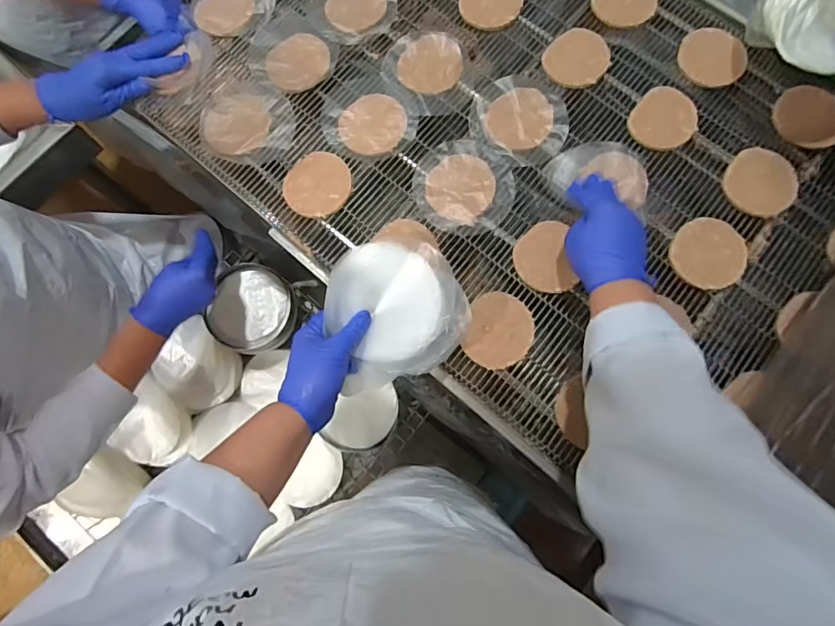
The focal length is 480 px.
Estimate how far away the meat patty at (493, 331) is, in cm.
53.9
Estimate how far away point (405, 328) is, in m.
0.48
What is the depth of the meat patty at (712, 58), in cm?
61.5
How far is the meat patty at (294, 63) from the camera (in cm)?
63.4
